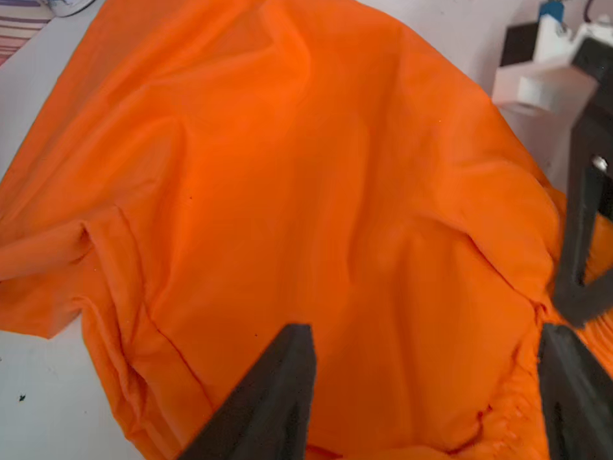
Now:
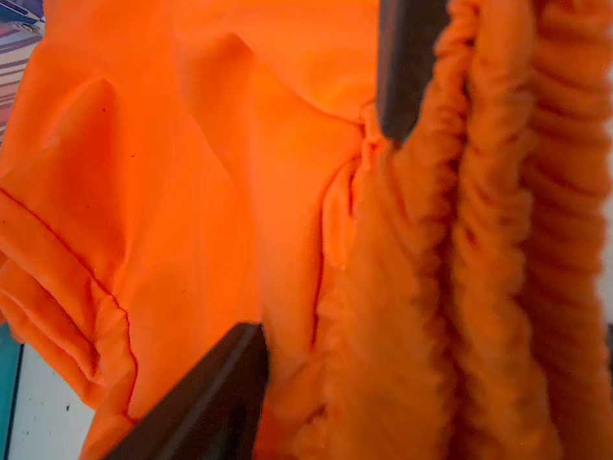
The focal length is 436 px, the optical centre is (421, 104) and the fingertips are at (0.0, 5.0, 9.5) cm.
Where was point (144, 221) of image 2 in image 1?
[204, 265]
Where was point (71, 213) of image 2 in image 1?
[152, 244]
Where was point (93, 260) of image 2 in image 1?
[148, 285]
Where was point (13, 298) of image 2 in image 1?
[93, 307]
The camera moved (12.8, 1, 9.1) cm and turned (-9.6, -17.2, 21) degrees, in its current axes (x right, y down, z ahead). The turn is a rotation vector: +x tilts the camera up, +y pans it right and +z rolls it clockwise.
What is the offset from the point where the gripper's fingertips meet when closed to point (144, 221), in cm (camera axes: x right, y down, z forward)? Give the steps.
Match in image 1: (204, 265)
Lens distortion: small
Without the rotation = (204, 265) rotated by (9.6, 17.2, -21) degrees = (403, 214)
Parallax in x = 403 − 144 = 259 px
Pixels from centre = 403 − 421 = -18 px
Depth = (focal length × move right − pixels from centre × move ahead) ÷ parallax = (436 × 12.8 − (-18) × 9.1) ÷ 259 = (5580.8 − (-163.8)) ÷ 259 = 5744.6 ÷ 259 = 22.2 cm
Right of the camera ≈ -14.1 cm
Down from the camera ≈ 5.6 cm
From the fingertips = (right, down, depth) − fingertips = (-14.1, 5.6, 22.2) − (0.0, 5.0, 9.5) = (-14.1, 0.6, 12.7) cm
Is that point where the fingertips would close? no
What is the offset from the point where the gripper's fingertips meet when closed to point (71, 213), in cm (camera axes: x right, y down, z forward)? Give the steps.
Match in image 1: (152, 244)
Lens distortion: small
Without the rotation = (152, 244) rotated by (9.6, 17.2, -21) degrees = (357, 209)
Parallax in x = 357 − 71 = 286 px
Pixels from centre = 357 − 421 = -64 px
Depth = (focal length × move right − pixels from centre × move ahead) ÷ parallax = (436 × 12.8 − (-64) × 9.1) ÷ 286 = (5580.8 − (-582.4)) ÷ 286 = 6163.2 ÷ 286 = 21.5 cm
Right of the camera ≈ -17.3 cm
Down from the camera ≈ 5.1 cm
From the fingertips = (right, down, depth) − fingertips = (-17.3, 5.1, 21.5) − (0.0, 5.0, 9.5) = (-17.3, 0.1, 12.0) cm
Is that point where the fingertips would close? no
